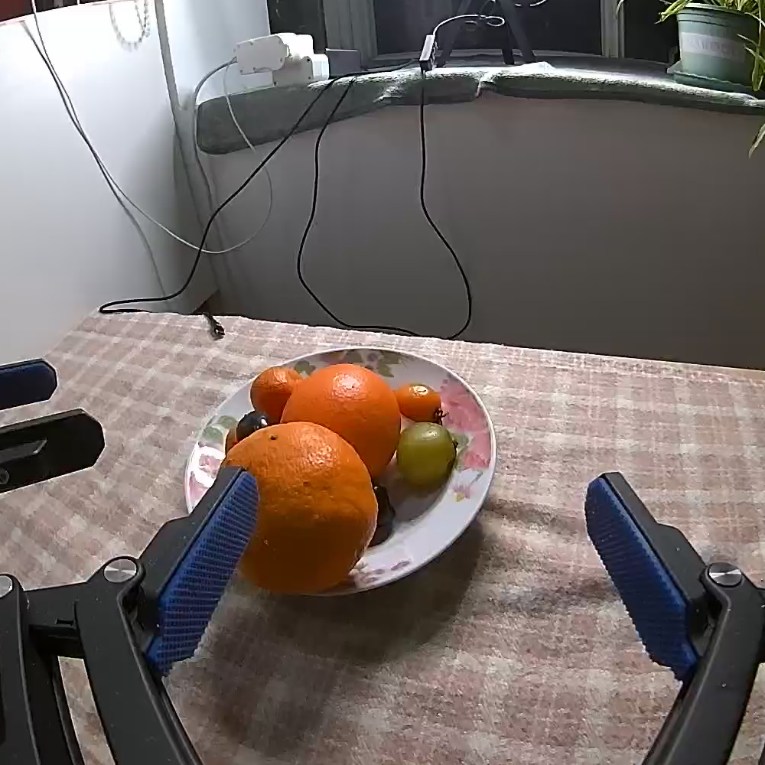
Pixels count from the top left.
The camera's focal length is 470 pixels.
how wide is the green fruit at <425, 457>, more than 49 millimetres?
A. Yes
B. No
B. No
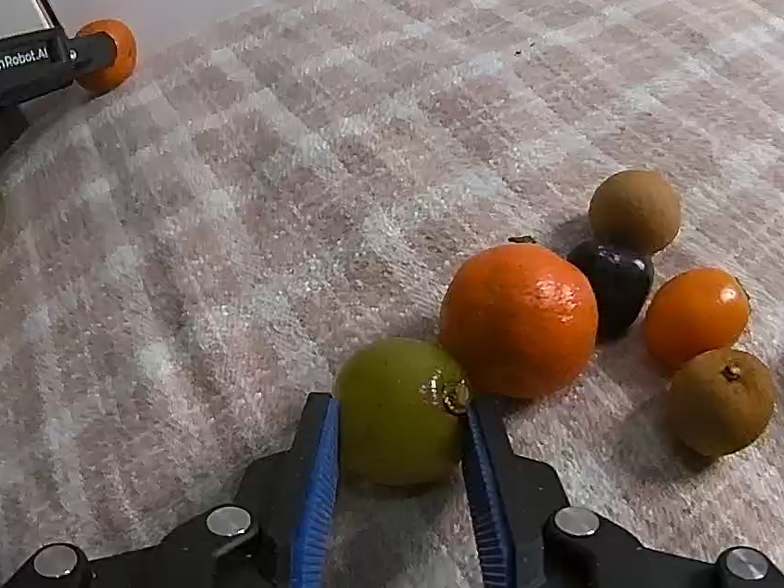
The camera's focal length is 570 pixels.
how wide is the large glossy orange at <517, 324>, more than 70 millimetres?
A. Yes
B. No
B. No
